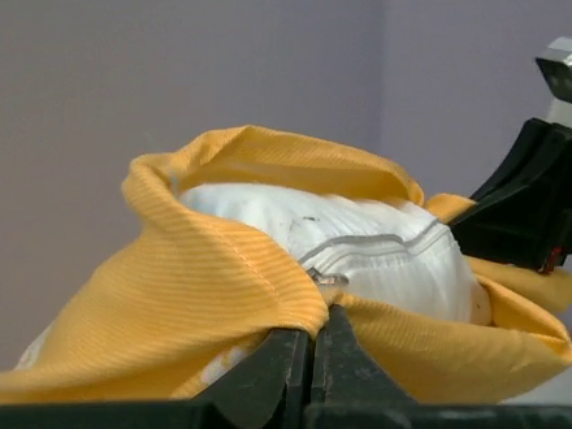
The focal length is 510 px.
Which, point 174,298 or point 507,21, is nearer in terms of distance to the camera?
point 174,298

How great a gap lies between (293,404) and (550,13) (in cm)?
79.3

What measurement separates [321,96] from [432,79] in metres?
0.20

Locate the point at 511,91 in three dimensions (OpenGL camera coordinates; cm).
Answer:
(35.8, 19.6, -78.8)

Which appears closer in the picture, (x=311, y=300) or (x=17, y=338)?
(x=311, y=300)

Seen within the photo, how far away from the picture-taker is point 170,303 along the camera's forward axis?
0.444ft

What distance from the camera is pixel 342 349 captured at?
98 millimetres

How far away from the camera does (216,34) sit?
68.4cm

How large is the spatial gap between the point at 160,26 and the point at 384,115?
51.3 centimetres

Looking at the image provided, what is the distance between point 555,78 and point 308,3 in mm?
493

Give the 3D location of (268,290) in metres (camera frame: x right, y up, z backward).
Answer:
(-0.004, -0.018, -0.119)

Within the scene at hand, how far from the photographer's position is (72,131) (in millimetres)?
613

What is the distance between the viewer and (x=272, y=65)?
0.77 m

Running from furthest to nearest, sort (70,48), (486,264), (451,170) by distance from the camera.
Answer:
(451,170) → (70,48) → (486,264)

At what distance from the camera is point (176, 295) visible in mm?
135

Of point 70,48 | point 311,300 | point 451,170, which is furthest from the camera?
point 451,170

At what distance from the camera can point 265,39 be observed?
0.74 meters

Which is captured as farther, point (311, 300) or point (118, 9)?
point (118, 9)

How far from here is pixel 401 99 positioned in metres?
0.96

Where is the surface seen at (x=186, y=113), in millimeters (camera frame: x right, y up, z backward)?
(-130, 133, -704)

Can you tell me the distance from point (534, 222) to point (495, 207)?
0.103ft

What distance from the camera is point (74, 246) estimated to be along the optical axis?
0.68 metres

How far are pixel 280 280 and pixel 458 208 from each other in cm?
27.3
